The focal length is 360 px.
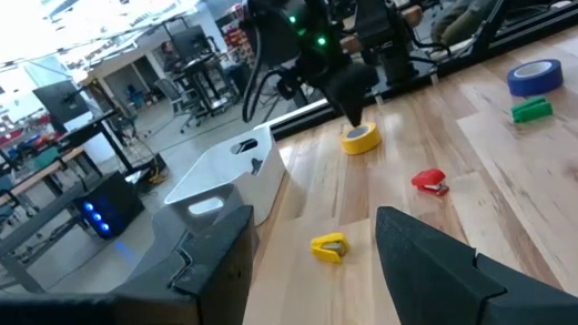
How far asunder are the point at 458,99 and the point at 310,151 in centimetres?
26.6

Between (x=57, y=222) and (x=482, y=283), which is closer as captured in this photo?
(x=482, y=283)

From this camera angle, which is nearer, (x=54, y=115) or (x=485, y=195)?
(x=485, y=195)

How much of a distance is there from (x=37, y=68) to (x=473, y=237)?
4.855 m

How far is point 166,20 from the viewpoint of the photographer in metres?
5.008

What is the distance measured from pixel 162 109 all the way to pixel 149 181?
4.432ft

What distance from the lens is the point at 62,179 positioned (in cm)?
353.2

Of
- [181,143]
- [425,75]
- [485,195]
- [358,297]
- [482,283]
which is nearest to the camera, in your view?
[482,283]

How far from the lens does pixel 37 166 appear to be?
3313 millimetres

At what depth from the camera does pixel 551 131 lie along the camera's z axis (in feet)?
1.297

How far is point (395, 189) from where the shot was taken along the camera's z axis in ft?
1.446

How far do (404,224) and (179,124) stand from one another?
5329 mm

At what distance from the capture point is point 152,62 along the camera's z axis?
5005 millimetres

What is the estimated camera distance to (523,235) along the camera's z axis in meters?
0.297

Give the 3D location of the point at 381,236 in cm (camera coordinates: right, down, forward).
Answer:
(2.7, 2.1, 10.3)

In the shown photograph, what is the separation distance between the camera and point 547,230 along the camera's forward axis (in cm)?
29.0

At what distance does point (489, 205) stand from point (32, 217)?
12.168 feet

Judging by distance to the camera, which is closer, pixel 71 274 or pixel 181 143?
pixel 71 274

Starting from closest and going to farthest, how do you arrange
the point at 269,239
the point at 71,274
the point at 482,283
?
the point at 482,283 < the point at 269,239 < the point at 71,274

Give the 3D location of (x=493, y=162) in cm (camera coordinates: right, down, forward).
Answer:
(22.7, 0.0, 39.7)

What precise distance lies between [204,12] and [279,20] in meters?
5.219

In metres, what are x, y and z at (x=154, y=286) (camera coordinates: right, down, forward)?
(-0.023, 0.021, 0.060)

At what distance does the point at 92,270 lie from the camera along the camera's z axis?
2.967 meters
